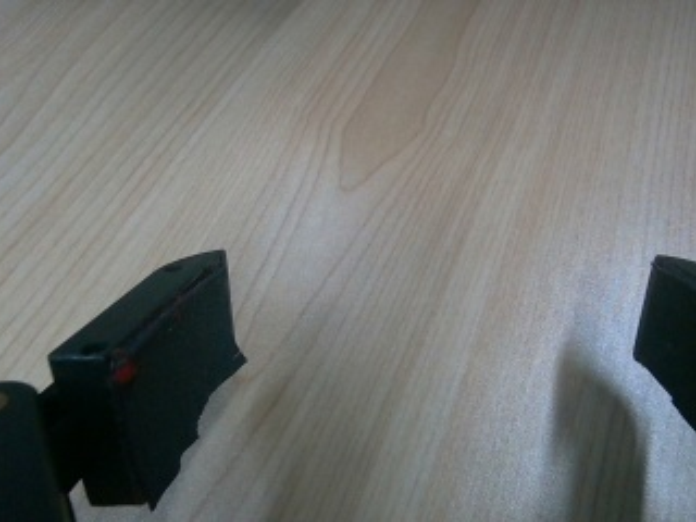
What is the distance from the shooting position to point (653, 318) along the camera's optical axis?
0.082 metres

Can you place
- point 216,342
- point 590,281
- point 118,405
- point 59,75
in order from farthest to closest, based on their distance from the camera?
point 59,75
point 590,281
point 216,342
point 118,405

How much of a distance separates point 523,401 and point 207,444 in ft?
0.229

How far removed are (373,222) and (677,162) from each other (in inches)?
3.59

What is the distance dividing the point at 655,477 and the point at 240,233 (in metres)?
0.114

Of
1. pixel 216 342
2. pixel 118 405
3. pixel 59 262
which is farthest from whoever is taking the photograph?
pixel 59 262

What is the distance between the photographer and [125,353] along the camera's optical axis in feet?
0.210

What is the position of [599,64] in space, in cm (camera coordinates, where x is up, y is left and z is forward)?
(6.7, -8.5, 15.3)

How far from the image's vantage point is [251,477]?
10.1cm

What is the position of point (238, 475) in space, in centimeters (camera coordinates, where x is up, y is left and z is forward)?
(-4.5, 2.3, 10.2)

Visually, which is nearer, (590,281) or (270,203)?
(590,281)

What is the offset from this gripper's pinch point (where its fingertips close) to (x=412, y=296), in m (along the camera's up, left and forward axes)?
(-0.001, 0.004, 0.005)

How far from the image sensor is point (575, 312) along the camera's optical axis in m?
0.110

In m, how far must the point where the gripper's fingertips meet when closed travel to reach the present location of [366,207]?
0.034

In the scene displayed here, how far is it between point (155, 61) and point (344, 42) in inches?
2.68

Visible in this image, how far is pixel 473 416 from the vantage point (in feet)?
0.333

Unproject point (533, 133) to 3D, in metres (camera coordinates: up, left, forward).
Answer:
(0.039, -0.057, 0.140)

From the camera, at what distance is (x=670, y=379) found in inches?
3.10

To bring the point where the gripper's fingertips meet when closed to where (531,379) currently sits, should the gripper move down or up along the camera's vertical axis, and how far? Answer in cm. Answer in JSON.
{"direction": "down", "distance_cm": 1.9}

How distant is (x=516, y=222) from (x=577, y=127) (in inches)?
1.67

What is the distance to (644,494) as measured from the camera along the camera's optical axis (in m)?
0.090

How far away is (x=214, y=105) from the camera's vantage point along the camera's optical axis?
160mm

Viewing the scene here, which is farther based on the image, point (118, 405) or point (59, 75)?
point (59, 75)

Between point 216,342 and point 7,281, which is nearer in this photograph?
point 216,342

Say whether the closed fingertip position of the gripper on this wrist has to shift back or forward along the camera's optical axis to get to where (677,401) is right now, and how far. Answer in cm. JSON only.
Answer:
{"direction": "back", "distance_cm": 3.5}

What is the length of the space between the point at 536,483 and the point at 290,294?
71 millimetres

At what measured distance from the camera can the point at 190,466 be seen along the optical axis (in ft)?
0.340
